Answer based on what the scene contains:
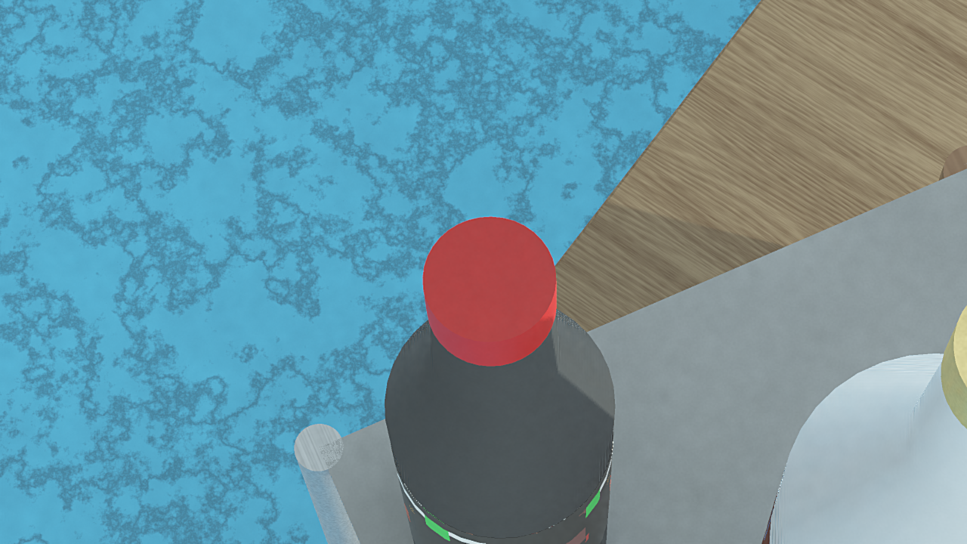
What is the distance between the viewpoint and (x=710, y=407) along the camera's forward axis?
2.540 feet

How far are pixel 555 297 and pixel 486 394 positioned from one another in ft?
0.12

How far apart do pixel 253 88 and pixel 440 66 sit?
0.633 feet

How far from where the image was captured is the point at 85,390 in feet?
7.81

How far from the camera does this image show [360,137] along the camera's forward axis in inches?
97.14

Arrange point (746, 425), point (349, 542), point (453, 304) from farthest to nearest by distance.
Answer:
point (349, 542) > point (746, 425) > point (453, 304)

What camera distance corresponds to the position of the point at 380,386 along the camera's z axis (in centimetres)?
237.3

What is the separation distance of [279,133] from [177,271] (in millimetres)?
178

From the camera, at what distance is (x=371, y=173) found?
2.45 m

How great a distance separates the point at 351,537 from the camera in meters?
0.85

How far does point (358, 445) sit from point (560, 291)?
2.235 ft

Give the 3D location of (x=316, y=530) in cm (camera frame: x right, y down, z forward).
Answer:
(-16.0, 24.7, 232.4)

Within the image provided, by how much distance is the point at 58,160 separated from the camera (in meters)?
2.47

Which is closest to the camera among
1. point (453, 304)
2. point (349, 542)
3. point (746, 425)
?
point (453, 304)

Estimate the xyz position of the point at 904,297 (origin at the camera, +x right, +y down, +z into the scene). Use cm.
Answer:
(13.6, 0.8, 78.5)

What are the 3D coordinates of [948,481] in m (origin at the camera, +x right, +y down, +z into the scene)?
(0.096, 0.043, 0.504)

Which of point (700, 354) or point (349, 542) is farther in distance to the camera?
point (349, 542)

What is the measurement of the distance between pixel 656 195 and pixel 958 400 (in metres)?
1.00

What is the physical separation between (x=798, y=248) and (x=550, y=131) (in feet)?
5.50

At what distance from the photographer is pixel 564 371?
0.60 m

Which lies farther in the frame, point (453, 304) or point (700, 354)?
point (700, 354)

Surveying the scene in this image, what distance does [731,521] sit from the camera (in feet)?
2.50

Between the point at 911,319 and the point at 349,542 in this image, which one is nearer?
the point at 911,319
